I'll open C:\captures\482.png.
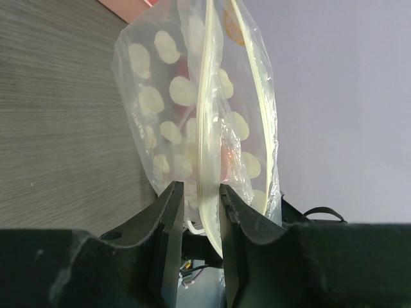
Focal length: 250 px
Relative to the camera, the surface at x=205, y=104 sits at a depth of twelve centimetres.
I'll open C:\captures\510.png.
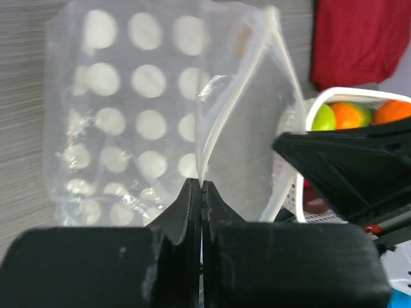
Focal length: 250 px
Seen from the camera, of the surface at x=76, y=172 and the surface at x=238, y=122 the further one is the surface at x=238, y=122.
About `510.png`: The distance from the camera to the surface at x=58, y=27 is twenty-seven centimetres.
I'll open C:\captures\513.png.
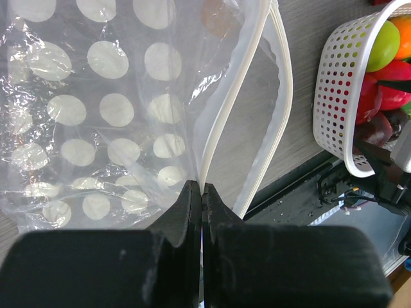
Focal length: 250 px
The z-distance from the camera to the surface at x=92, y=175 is twenty-eight centimetres.
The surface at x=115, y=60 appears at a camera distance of twenty-five centimetres.
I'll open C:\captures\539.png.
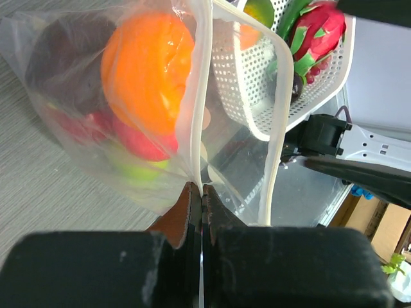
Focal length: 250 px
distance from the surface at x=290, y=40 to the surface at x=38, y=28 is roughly forty-two centimetres
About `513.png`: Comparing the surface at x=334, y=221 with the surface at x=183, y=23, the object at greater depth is the surface at x=334, y=221.
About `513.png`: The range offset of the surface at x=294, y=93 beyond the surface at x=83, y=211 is nine centimetres.
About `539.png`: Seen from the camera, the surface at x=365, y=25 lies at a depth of fifty-seven centimetres.
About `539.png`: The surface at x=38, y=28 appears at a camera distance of twenty-seven centimetres.
